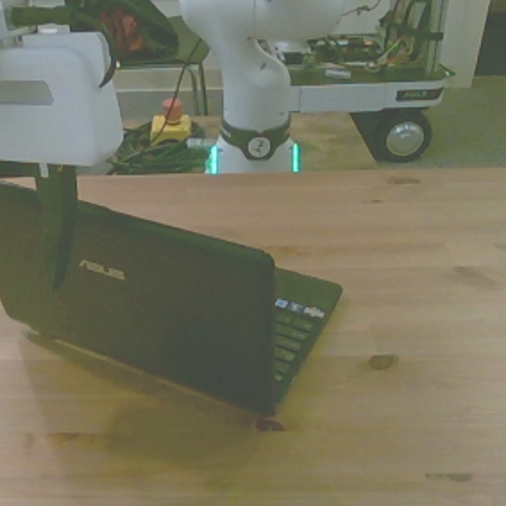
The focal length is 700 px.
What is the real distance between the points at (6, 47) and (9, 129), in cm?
5.2
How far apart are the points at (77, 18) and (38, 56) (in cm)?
3.2
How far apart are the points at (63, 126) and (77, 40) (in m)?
0.05
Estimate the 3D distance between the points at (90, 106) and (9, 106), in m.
0.06
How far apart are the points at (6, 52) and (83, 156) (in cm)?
7.8
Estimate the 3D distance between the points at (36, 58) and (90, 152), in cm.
6.4
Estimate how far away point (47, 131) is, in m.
0.43
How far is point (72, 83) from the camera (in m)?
0.41
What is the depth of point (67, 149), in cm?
42.9
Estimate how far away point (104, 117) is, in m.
0.42
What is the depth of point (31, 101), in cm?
42.8
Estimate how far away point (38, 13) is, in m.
0.42
